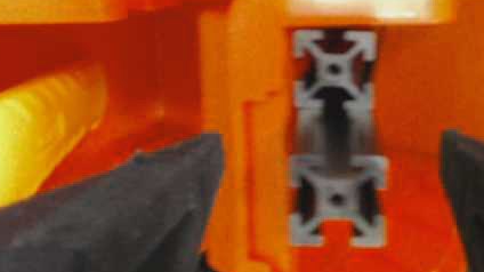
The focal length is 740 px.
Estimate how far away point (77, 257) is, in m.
0.08
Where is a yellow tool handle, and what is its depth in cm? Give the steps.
Location: (26, 128)
Edge pixels: (11, 88), (48, 177)
Size in the image = √((48 - 11)² + (177 - 88)²) = 96 px
True size ≈ 3.1 cm
Distance = focal length × true size / size in the image = 740 × 3.1 / 96 = 23.9 cm
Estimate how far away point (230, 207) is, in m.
0.21
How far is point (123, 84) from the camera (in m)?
0.34
